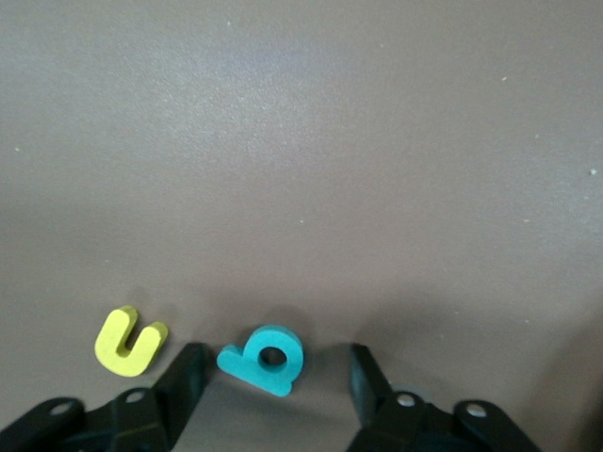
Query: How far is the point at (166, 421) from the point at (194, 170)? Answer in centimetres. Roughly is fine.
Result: Approx. 9 centimetres.
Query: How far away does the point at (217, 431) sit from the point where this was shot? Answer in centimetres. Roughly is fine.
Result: Approx. 15 centimetres.
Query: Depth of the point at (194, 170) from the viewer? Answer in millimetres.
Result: Approx. 150 millimetres.
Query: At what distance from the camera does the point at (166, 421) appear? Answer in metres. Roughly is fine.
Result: Approx. 0.12 metres.
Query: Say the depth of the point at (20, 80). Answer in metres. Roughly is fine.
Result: Approx. 0.15 metres.
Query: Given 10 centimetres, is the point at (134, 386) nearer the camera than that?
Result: No.
